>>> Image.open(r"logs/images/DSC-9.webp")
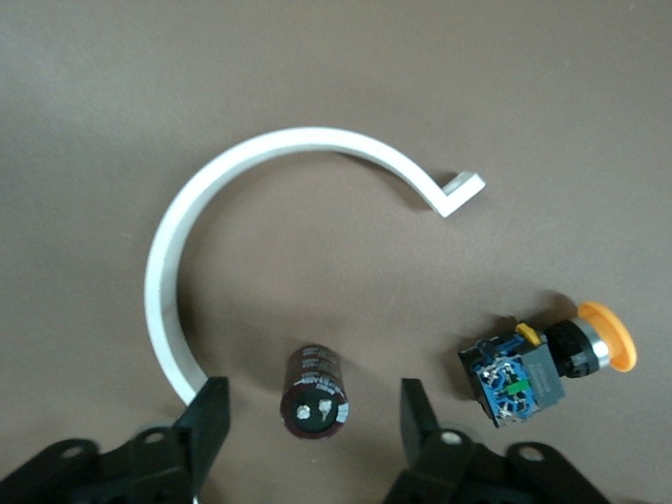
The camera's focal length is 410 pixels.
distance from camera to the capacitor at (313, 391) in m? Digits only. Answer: 0.18
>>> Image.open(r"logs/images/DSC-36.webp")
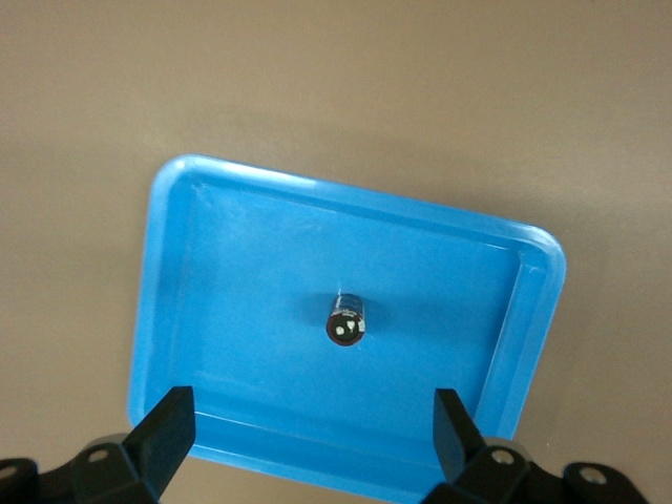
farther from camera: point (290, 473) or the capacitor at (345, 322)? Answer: point (290, 473)
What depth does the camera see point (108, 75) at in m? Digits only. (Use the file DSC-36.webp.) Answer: 0.33
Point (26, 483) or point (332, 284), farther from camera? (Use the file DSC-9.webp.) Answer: point (332, 284)
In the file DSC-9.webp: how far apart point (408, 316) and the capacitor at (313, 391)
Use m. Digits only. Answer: 0.07
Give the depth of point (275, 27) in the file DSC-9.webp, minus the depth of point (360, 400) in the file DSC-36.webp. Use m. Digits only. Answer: -0.18
